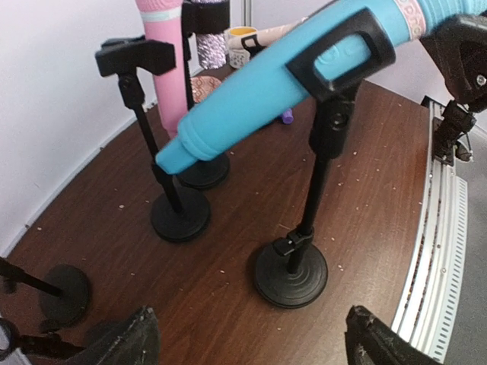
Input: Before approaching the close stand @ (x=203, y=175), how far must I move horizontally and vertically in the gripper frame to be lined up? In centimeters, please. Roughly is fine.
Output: Left 9 centimetres, down 8 centimetres
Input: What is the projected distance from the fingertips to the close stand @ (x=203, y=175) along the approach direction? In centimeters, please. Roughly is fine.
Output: ~38 centimetres
